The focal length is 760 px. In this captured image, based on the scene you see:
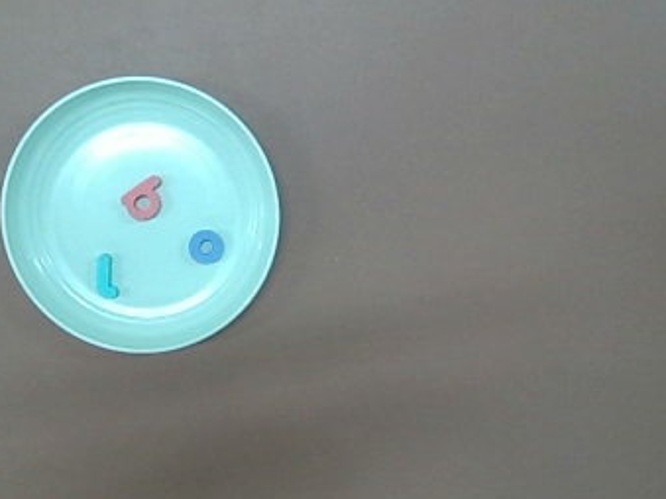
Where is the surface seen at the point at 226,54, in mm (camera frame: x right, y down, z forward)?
(-78, -142, 554)

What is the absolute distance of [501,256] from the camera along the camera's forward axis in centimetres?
60.1

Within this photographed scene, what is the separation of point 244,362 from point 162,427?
0.270ft

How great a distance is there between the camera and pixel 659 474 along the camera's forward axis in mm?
642

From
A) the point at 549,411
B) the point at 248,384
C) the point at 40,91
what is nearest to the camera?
the point at 40,91

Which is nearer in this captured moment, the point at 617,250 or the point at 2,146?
the point at 2,146

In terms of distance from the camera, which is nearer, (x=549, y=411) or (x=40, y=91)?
(x=40, y=91)

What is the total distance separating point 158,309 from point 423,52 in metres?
0.274

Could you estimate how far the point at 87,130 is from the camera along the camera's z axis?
53.8 cm

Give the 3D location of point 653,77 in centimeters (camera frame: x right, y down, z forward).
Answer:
(24.0, -12.9, 60.1)

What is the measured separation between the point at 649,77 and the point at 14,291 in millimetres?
505

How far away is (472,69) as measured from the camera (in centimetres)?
58.1

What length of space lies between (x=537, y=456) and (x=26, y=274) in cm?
42.4

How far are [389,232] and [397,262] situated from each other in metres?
0.024

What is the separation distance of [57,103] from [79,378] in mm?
206

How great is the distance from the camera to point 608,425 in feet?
2.069

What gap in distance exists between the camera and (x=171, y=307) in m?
0.562

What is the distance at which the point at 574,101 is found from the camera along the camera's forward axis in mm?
594

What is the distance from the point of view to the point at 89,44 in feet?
1.766

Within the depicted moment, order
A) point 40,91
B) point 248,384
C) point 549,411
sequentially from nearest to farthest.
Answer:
point 40,91 < point 248,384 < point 549,411

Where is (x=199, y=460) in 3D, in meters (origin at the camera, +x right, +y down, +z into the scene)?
(-0.105, 0.166, 0.586)

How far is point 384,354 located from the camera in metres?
0.597

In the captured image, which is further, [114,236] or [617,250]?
[617,250]
